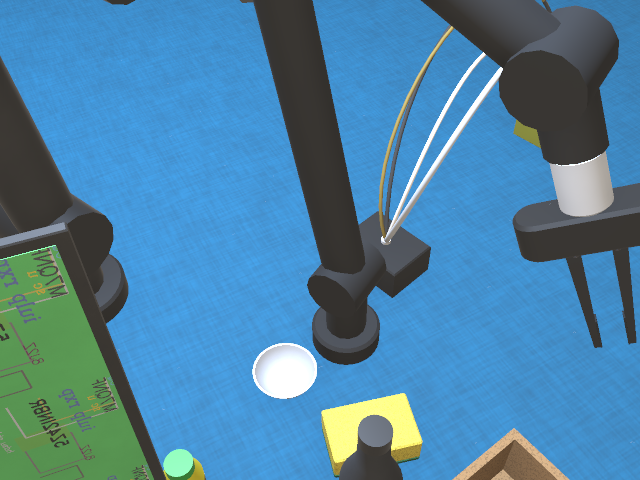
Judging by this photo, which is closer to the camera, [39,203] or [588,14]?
[588,14]

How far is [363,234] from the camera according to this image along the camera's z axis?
1.00 meters

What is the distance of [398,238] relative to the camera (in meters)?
1.00

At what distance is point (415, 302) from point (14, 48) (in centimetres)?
99.5

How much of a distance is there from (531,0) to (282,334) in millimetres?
562

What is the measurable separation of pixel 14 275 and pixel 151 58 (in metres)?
1.07

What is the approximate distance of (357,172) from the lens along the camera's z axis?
1169 mm

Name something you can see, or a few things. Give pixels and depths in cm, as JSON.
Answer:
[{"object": "bowl", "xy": [284, 370], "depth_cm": 90.7}]

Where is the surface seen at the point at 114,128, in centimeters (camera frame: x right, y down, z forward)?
(-36.3, -19.7, 125.6)

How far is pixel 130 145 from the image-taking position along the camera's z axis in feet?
4.01

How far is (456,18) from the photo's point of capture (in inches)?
20.89

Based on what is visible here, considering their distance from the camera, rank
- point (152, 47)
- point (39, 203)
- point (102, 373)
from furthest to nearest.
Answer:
point (152, 47)
point (39, 203)
point (102, 373)

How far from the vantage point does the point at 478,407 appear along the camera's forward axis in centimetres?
87.2

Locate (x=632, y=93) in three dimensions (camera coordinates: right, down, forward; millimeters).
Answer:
(575, -269, 1308)

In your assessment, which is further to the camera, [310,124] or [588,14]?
[310,124]

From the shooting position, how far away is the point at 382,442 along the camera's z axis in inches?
23.34

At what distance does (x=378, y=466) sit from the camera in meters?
0.62

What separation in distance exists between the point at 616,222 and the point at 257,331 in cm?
51.4
